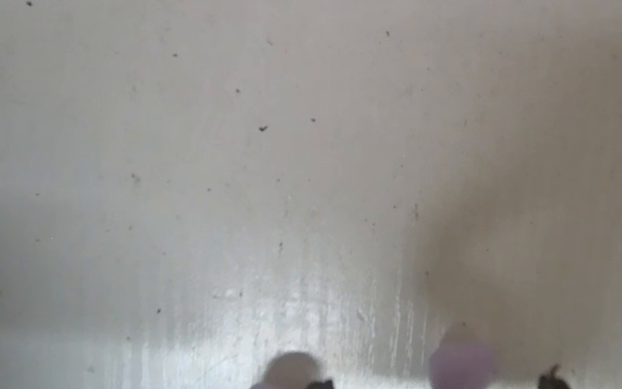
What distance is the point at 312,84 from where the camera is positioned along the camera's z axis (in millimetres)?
126

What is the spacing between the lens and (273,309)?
0.459ft

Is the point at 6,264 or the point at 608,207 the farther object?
the point at 6,264

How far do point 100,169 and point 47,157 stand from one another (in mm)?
14

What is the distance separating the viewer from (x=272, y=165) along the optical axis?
0.132 m

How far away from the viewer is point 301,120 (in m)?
0.128

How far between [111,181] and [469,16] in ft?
0.320

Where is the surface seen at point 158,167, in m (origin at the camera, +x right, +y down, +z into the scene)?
(-0.036, -0.007, 0.140)

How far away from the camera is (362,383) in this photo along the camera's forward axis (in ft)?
0.452

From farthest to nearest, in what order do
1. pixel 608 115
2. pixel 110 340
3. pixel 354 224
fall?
pixel 110 340
pixel 354 224
pixel 608 115

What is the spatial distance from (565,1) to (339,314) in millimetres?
92

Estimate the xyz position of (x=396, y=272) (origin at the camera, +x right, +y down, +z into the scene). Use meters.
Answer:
(0.022, 0.018, 0.130)

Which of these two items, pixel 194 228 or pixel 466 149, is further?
pixel 194 228

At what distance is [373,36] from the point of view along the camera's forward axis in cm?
11.9

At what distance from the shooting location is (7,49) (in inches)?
5.73

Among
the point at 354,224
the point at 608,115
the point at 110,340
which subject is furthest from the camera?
the point at 110,340

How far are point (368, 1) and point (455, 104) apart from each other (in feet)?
0.103

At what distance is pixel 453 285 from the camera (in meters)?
0.127

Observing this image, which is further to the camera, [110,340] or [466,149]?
[110,340]

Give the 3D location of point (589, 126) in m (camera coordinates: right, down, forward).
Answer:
(0.066, -0.015, 0.110)

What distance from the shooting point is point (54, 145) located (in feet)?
0.481

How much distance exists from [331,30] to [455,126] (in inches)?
1.46
